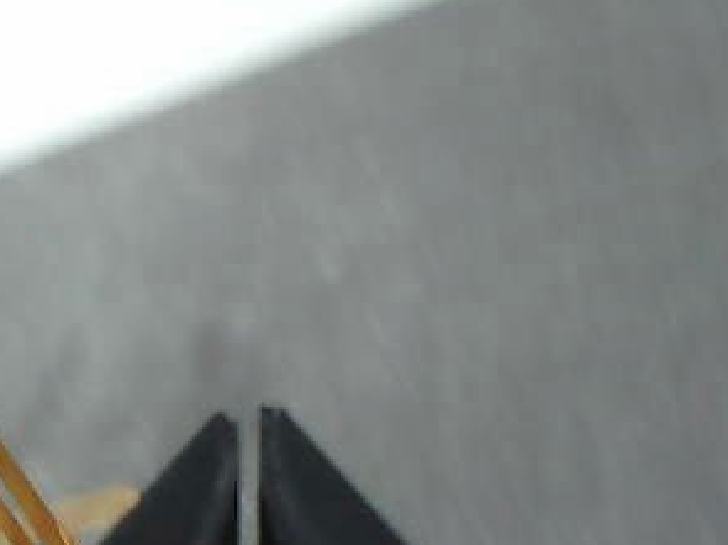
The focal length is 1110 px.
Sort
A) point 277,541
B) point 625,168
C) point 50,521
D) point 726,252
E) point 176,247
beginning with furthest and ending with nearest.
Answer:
point 176,247 > point 625,168 > point 726,252 > point 50,521 > point 277,541

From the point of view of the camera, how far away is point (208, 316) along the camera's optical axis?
0.53 meters

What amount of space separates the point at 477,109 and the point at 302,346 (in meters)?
0.19

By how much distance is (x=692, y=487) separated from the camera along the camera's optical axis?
341 millimetres

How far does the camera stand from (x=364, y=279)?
1.636 ft

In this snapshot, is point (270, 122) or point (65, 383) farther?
point (270, 122)

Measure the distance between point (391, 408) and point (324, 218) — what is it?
0.532ft

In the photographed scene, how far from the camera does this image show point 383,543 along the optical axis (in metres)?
0.09

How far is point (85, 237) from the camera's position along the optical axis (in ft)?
2.17

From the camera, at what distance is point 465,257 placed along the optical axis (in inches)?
18.98

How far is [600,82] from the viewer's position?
0.56 metres

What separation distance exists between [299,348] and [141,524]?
1.246 ft

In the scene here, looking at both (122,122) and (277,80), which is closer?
(277,80)

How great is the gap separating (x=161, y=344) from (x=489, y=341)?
0.559ft

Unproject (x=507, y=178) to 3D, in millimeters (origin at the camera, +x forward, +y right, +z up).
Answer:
(519, 65, 43)

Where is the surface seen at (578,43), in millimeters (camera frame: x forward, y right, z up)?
(606, 115, 124)

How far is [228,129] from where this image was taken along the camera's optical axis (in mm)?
710

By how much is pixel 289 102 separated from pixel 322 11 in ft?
0.32

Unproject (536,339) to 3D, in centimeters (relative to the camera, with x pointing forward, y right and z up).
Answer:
(42.1, 6.3, -2.4)

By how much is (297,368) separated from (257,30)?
375 millimetres

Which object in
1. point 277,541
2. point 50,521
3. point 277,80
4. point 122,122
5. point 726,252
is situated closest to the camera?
point 277,541

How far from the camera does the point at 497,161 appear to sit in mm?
536

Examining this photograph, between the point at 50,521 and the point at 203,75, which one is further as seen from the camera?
the point at 203,75
